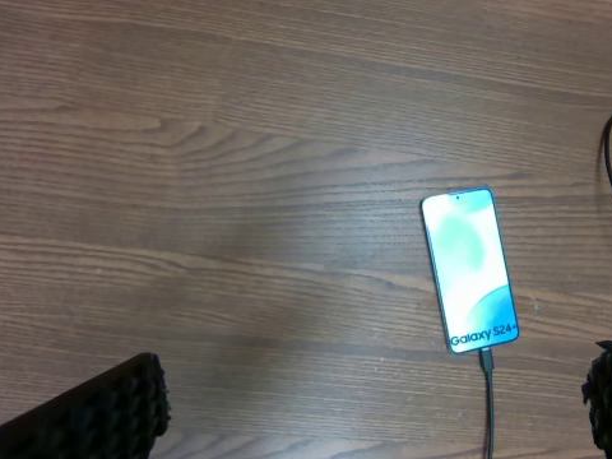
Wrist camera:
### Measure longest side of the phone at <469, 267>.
Approximately 15.5 cm

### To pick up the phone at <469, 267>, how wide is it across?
Approximately 7.4 cm

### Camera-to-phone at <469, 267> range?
Approximately 41.4 cm

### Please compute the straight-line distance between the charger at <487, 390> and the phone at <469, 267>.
Approximately 12.8 cm

